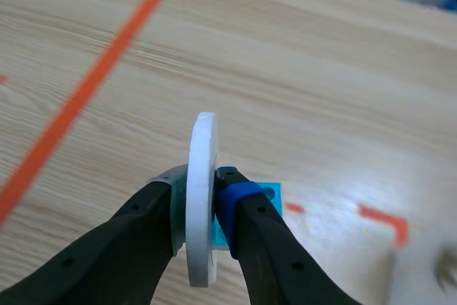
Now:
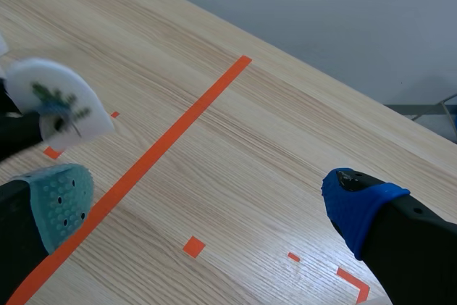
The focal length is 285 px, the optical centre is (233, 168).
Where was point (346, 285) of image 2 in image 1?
[375, 227]
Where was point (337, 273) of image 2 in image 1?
[359, 214]
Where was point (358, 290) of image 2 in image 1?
[394, 229]
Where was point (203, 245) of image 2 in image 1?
hidden
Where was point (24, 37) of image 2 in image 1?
out of view
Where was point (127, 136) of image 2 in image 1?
[21, 104]
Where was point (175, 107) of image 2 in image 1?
[85, 51]
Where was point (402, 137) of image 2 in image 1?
[396, 24]
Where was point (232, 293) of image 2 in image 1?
[218, 283]
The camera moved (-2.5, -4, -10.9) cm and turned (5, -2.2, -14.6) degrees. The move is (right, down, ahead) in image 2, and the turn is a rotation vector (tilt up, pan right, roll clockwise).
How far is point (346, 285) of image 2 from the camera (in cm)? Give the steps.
Match in image 1: (375, 227)
Lens distortion: small
With the camera's turn undone = (375, 227) rotated by (-5, 2.2, 14.6) degrees = (369, 292)
Shift in x = 369 - 346 = 23 px
Pixels from centre = 369 - 233 = 136 px
Depth = (focal length * move right - pixels from centre * move ahead) / shift = (285 * (-2.5) - 136 * (-10.9)) / 23 = (-712.5 - (-1482.4)) / 23 = 769.9 / 23 = 33.5 cm
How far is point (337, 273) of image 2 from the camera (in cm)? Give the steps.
Match in image 1: (359, 214)
Lens distortion: small
With the camera's turn undone = (359, 214) rotated by (-5, 2.2, 14.6) degrees = (356, 274)
Shift in x = 356 - 337 = 19 px
Pixels from centre = 356 - 233 = 123 px
Depth = (focal length * move right - pixels from centre * move ahead) / shift = (285 * (-2.5) - 123 * (-10.9)) / 19 = (-712.5 - (-1340.7)) / 19 = 628.2 / 19 = 33.1 cm
